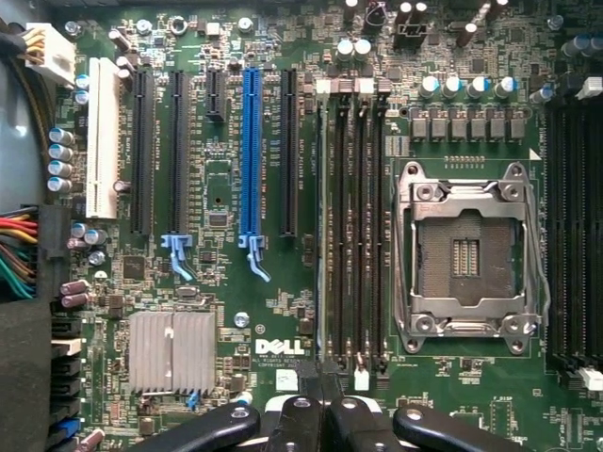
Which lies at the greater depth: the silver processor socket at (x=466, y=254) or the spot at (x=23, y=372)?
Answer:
silver processor socket at (x=466, y=254)
